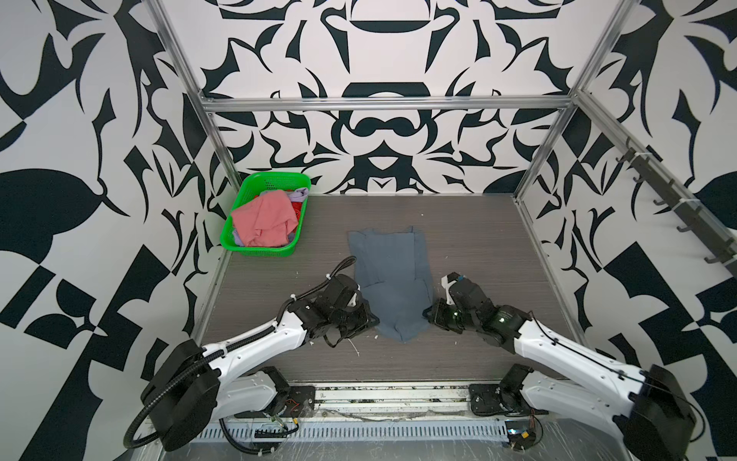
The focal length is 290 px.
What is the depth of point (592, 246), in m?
0.875
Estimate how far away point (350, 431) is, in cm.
71.5
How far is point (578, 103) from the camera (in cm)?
89.8
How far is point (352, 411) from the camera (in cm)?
74.3
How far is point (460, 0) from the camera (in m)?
0.755
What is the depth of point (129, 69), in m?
0.690
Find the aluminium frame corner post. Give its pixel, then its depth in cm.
(627, 8), 74.3 cm
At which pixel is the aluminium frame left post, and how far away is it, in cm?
(162, 21), 76.5 cm
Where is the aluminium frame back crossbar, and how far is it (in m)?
(486, 99), 0.979 m
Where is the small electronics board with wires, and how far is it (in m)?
(519, 434), 0.719 m
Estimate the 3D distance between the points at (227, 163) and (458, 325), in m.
0.987
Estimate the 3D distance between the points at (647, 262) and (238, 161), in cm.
132.0
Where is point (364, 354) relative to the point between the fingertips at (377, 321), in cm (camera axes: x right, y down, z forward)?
-3.5, 10.5, 2.9
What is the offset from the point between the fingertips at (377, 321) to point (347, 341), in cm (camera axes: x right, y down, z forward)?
-8.5, 7.5, 4.8
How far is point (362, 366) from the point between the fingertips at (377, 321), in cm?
13.4
